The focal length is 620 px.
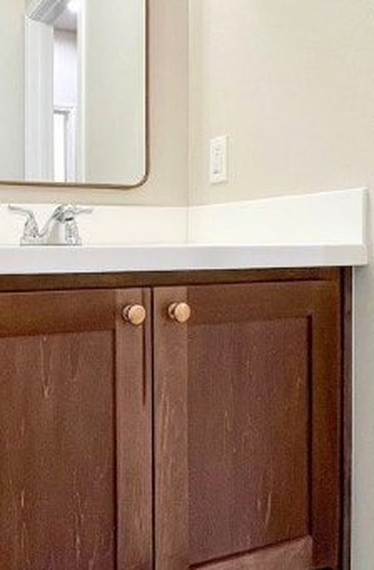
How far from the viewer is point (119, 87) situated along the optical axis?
1.57 m

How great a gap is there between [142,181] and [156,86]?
0.87 feet

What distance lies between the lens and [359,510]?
47.2 inches

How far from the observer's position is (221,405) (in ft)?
3.39

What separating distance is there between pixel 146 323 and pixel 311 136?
585 mm

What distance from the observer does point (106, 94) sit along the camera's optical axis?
155 cm

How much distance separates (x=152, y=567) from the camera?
0.97 m

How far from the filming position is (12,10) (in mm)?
1400

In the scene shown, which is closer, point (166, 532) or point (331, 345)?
point (166, 532)

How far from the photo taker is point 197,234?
1.64 m

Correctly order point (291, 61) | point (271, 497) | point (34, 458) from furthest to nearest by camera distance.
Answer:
point (291, 61), point (271, 497), point (34, 458)

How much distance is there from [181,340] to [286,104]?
0.64 m

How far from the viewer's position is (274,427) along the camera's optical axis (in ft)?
3.60

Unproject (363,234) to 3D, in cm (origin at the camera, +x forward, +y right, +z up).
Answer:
(116, 32, 9)

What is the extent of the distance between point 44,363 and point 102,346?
91 mm

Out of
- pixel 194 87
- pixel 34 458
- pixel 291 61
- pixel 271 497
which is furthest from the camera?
pixel 194 87

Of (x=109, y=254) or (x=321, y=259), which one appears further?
(x=321, y=259)

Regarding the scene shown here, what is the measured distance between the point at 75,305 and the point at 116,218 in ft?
2.37

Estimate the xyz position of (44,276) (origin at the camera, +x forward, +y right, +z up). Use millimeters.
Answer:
(858, -204, 13)

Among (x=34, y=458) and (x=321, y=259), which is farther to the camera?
(x=321, y=259)

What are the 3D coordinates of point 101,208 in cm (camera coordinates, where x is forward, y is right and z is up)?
(155, -22, 20)

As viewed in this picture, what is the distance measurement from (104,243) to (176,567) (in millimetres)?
807

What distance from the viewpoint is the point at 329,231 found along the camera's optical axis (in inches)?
48.6
